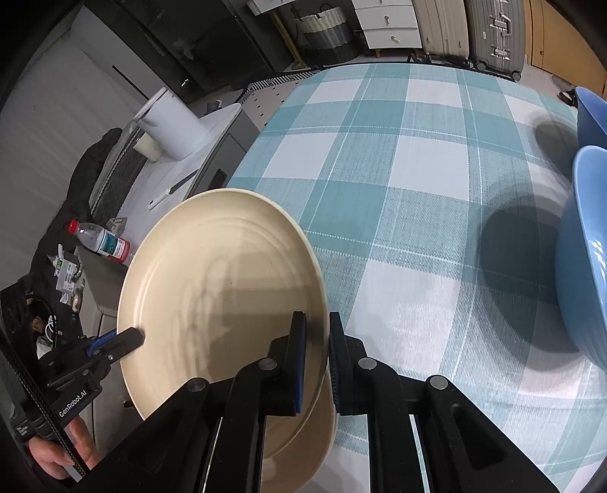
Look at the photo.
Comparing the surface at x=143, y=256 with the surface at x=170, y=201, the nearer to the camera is the surface at x=143, y=256.
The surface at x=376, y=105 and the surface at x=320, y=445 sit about 350 mm from each other.
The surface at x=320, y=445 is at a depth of 115 mm.
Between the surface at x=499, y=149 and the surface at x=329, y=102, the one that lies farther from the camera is the surface at x=329, y=102.
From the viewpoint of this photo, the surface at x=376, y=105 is 242 mm away.
